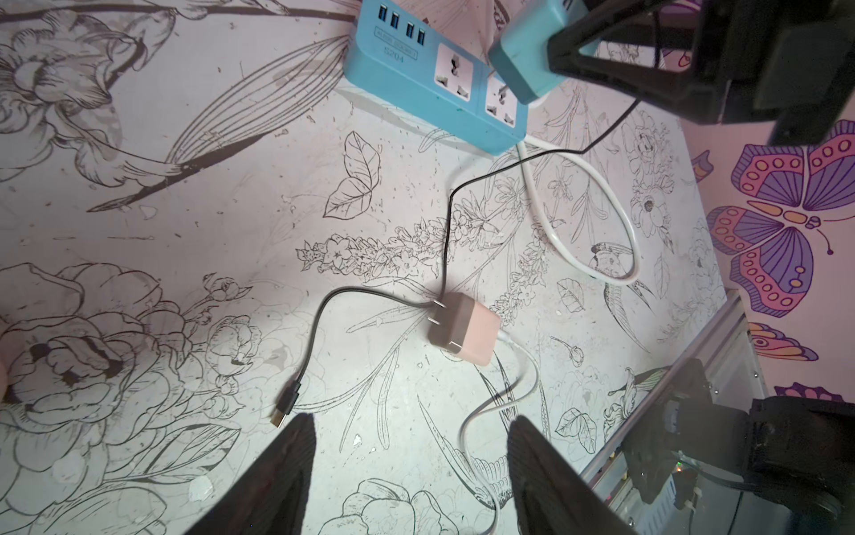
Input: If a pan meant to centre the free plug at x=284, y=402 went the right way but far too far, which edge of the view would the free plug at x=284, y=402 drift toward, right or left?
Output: right
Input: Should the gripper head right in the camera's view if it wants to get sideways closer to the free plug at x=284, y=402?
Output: no
